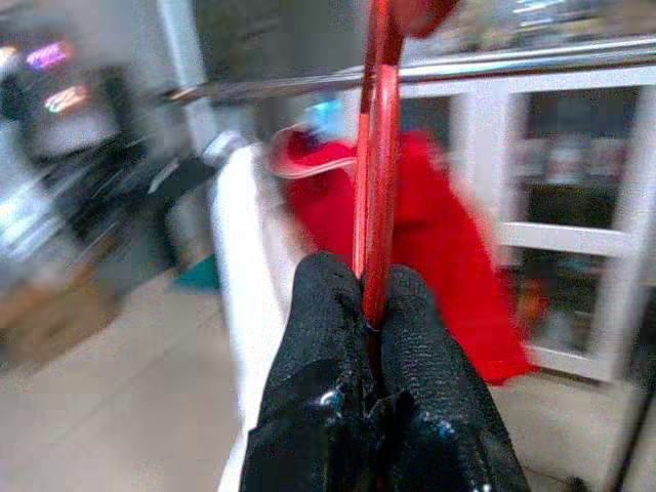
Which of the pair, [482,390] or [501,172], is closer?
[482,390]

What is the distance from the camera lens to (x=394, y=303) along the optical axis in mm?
75

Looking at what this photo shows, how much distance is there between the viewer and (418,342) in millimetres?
65

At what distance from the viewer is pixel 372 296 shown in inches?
2.92

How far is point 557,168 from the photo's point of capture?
3.108ft

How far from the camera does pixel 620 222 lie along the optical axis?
0.918m

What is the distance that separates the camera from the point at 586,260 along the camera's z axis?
3.292 feet

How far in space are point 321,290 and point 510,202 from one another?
1052 millimetres

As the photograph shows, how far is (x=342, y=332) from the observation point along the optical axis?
0.065 metres

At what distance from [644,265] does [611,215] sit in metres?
0.143

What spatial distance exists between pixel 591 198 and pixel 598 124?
6.40 inches

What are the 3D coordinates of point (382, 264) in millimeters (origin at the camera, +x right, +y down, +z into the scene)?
(10, 4, 74)

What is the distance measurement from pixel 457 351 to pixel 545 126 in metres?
1.017

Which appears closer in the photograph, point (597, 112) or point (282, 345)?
point (282, 345)

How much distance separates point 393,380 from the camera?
0.062 m

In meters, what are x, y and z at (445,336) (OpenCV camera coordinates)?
(0.020, 0.016, 0.069)

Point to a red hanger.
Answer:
(375, 154)
